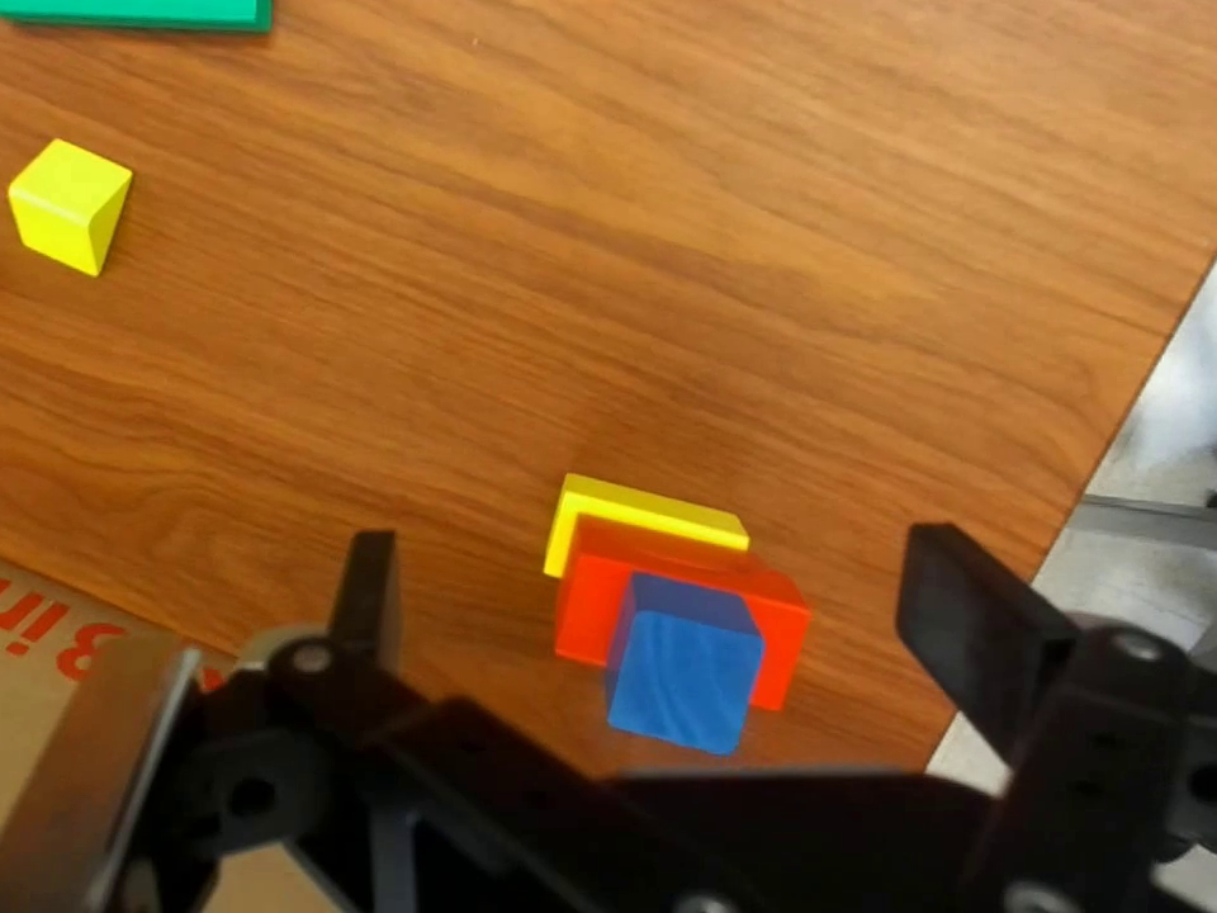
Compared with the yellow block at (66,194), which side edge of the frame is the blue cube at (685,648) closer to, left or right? right
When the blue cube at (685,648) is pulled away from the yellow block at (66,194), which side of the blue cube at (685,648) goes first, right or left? right
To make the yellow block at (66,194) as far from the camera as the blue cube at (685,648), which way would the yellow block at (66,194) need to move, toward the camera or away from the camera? toward the camera
